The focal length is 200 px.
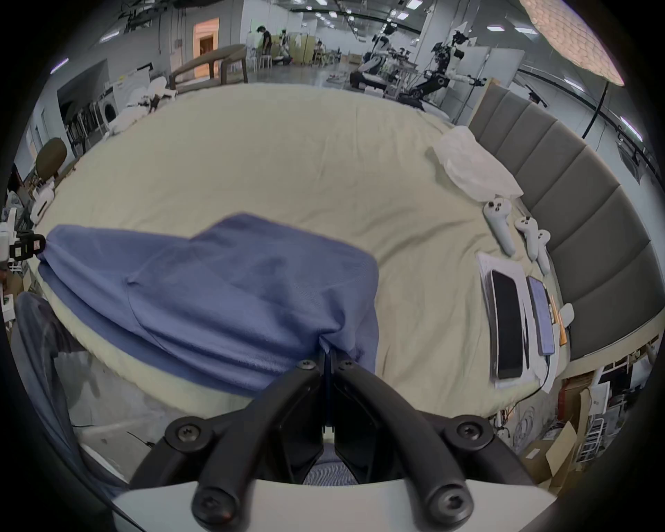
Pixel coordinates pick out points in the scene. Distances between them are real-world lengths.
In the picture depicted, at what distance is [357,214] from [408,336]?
0.545 feet

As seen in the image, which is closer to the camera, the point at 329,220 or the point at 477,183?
the point at 329,220

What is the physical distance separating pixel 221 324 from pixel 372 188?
27.6cm

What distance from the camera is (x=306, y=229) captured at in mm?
231

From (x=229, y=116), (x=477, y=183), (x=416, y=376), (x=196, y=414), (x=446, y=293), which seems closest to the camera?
(x=196, y=414)

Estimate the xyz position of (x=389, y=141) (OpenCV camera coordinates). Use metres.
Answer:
(0.138, -0.303, 0.404)

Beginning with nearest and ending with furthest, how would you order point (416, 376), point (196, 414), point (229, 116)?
point (196, 414)
point (416, 376)
point (229, 116)

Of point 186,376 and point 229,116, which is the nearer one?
point 186,376

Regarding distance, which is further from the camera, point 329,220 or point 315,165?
point 315,165

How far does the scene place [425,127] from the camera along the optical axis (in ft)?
1.786

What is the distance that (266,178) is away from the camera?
26.6 cm

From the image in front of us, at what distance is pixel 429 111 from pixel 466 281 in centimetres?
254.1

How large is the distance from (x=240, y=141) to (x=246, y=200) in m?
0.192

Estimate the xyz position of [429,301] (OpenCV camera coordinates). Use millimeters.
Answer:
(112, 41, 210)

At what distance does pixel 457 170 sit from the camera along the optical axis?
0.338m

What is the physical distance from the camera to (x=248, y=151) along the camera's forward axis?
0.981 feet

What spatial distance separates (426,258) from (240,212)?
0.248m

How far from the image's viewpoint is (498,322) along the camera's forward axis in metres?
0.203

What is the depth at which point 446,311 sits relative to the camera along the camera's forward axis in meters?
0.207

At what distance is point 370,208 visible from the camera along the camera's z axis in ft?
0.877

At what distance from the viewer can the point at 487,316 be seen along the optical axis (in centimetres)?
21.2

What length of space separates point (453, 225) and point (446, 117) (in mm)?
2572

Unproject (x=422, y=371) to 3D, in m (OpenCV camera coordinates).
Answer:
(0.092, 0.107, 0.170)
